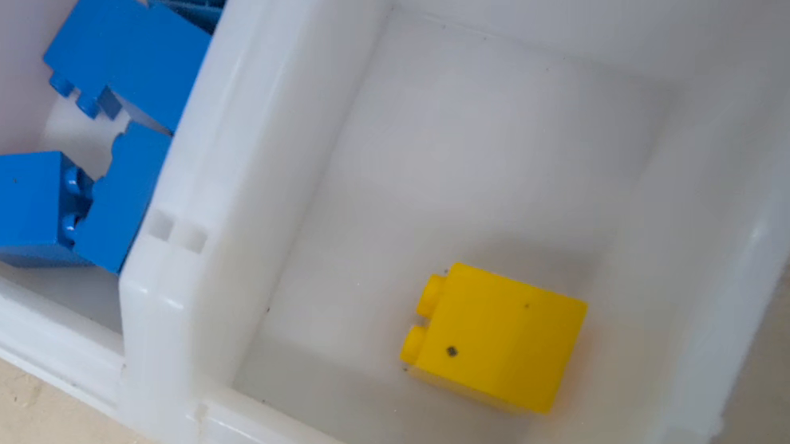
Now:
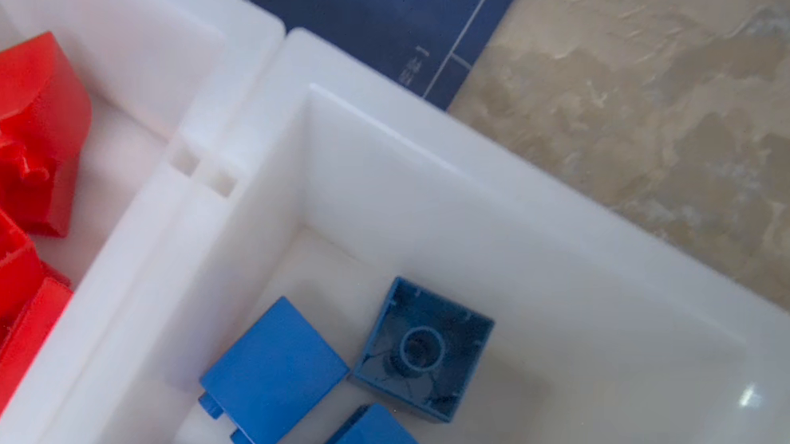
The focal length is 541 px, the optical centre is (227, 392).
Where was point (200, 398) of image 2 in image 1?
[51, 80]
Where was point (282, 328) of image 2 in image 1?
out of view
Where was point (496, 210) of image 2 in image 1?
out of view
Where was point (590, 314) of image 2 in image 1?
out of view
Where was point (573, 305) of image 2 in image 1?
out of view
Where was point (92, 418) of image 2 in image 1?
out of view
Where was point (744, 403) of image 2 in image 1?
out of view
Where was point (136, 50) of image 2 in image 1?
out of view
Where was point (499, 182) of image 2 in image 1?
out of view
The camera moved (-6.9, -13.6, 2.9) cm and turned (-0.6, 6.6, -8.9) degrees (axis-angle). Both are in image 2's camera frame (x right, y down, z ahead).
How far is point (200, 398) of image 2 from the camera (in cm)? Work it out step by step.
Same point in image 1: (51, 80)
Lens distortion: small, but non-square pixels can throw off triangulation
Depth ≈ 18.2 cm
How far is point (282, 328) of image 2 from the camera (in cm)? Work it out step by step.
Same point in image 1: out of view, so can't triangulate
Depth ≈ 17.5 cm
